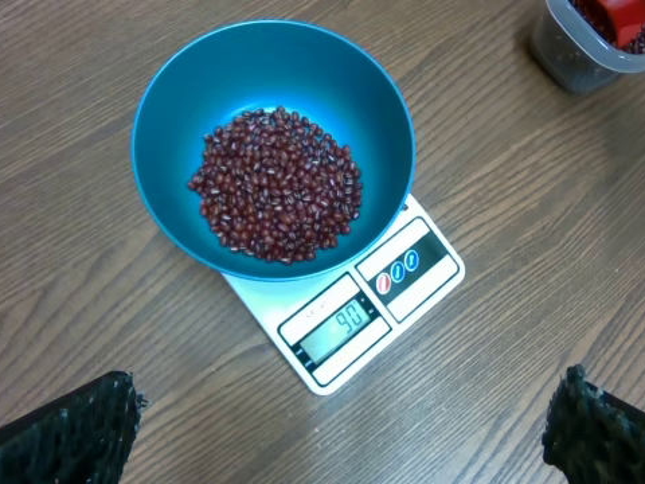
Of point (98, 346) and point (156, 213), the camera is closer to point (156, 213).
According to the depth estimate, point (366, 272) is 328 mm from the camera.
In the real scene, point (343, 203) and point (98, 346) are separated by 206 mm, point to point.
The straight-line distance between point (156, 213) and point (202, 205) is 58 mm.
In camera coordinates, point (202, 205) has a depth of 306 mm.
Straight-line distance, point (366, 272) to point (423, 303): 51 mm.
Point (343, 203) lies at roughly 314 mm from the camera.
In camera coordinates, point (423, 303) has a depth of 332 mm.
